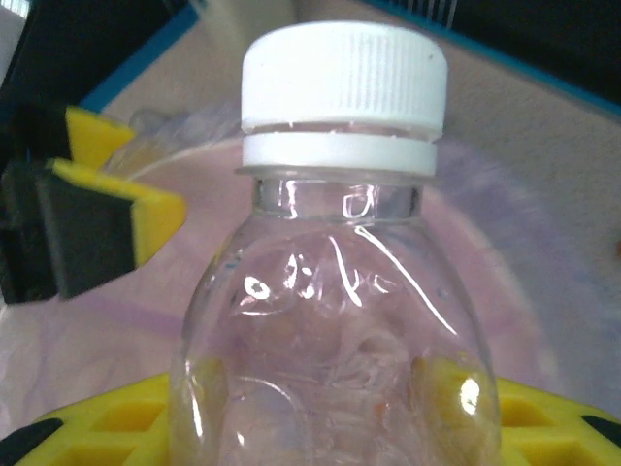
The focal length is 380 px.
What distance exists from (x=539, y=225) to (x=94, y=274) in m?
0.468

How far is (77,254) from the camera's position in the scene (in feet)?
0.536

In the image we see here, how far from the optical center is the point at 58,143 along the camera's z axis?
235 mm

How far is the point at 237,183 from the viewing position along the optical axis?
0.224 metres

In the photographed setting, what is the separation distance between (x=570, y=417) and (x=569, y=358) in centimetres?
42.0

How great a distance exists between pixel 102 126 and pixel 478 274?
15.91 inches

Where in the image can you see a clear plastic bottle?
[336,320]

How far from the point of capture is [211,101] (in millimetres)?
609

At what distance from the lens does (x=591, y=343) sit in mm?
401

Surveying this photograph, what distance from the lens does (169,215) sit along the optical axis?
0.188 metres

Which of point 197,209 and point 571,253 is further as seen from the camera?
point 571,253

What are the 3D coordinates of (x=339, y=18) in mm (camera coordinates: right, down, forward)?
(45, -362, 626)

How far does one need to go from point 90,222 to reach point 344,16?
60.5 cm

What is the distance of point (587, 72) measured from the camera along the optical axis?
49.6cm

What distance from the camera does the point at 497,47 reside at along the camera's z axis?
0.556m

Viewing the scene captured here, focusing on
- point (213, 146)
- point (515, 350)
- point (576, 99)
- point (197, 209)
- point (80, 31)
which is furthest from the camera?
point (80, 31)

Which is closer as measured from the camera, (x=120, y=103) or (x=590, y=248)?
(x=590, y=248)

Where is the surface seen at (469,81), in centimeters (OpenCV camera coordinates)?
(22.6, -22.4, 54.1)
